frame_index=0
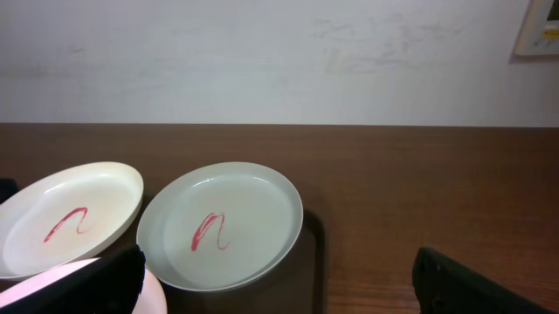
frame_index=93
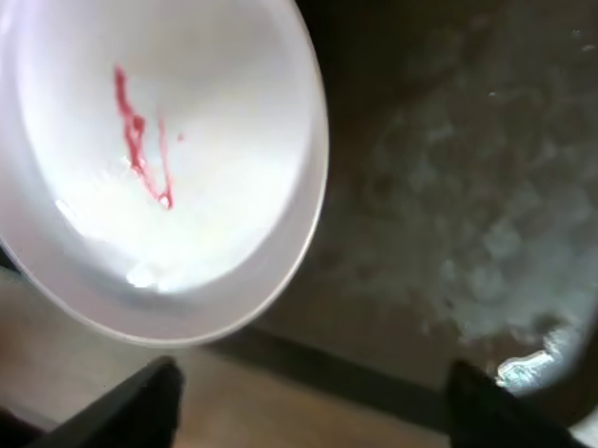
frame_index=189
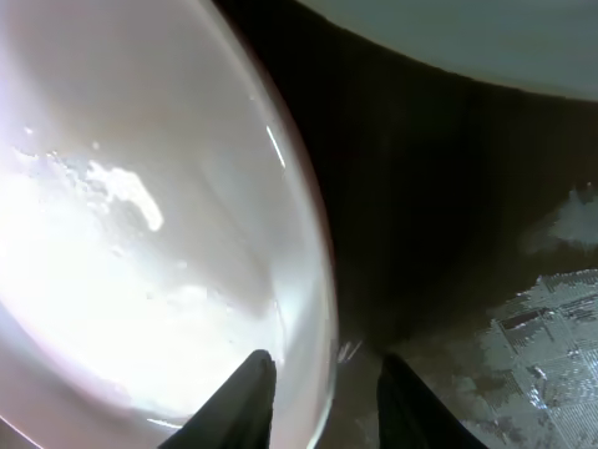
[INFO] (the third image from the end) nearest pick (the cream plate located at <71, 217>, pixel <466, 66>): the cream plate located at <71, 217>
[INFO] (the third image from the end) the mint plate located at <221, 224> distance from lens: 35.9 cm
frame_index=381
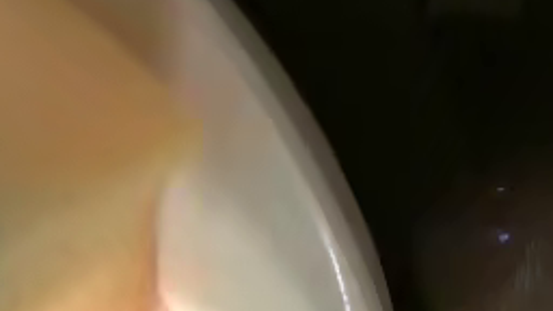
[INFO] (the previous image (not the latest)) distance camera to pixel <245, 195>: 9.6 cm
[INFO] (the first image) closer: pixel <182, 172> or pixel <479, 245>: pixel <479, 245>
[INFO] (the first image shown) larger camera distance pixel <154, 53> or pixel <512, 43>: pixel <154, 53>
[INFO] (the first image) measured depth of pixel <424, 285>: 8.7 cm
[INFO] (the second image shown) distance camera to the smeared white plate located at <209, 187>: 19.3 cm
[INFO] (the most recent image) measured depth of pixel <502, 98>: 7.9 cm
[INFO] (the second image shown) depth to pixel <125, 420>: 7.0 cm
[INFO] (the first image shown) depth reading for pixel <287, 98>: 63.0 cm
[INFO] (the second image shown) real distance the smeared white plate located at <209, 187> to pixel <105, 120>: 6.2 cm
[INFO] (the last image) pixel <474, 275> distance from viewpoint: 8.7 cm
